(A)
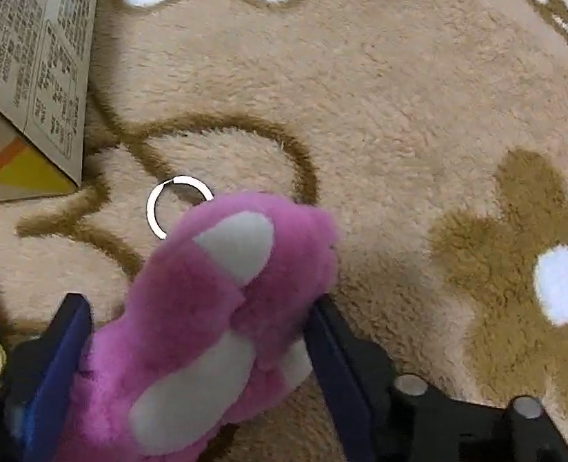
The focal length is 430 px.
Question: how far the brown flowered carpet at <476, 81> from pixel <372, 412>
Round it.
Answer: 6 in

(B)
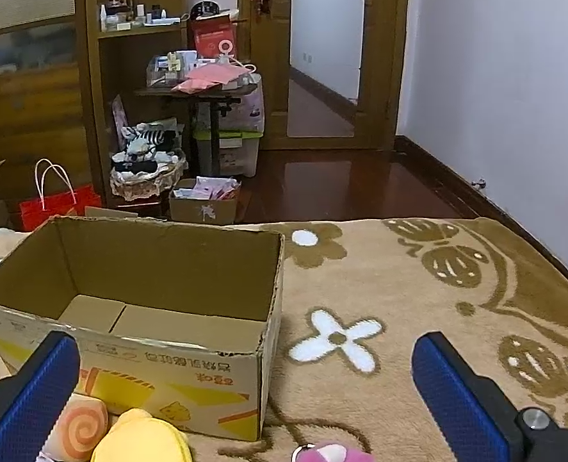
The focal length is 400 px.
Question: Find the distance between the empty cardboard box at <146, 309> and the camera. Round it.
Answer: 16 in

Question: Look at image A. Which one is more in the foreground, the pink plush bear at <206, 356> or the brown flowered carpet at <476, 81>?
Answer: The pink plush bear

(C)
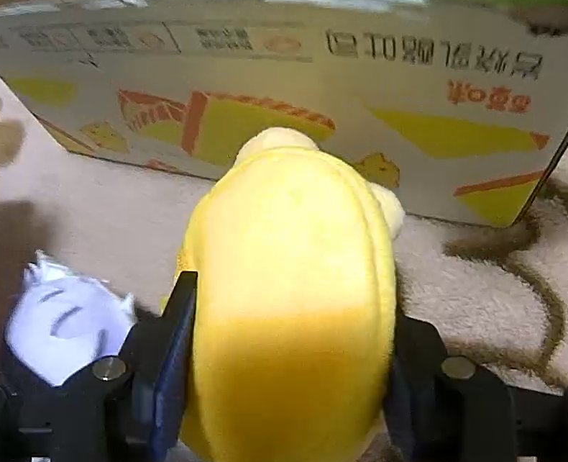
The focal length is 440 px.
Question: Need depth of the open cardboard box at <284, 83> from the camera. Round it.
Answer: 5 in

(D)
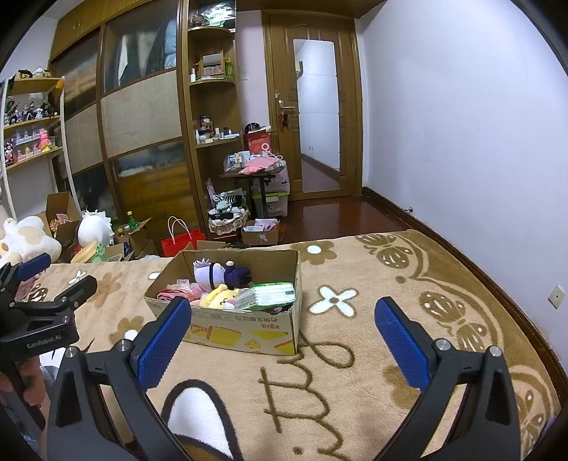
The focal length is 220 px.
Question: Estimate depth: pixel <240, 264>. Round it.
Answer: 16 in

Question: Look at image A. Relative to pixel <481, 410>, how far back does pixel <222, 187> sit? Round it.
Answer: 3 in

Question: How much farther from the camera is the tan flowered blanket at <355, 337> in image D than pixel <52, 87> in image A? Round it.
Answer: 8 in

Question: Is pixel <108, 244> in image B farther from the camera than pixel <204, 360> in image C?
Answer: Yep

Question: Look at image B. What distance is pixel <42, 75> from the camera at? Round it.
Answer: 48 in

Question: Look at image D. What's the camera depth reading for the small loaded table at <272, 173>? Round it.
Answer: 51 in

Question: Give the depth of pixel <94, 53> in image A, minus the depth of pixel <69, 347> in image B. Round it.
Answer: 3 in

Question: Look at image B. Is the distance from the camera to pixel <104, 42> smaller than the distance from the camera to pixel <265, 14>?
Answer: Yep

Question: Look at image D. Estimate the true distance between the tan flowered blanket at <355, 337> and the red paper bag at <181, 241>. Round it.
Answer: 38 in

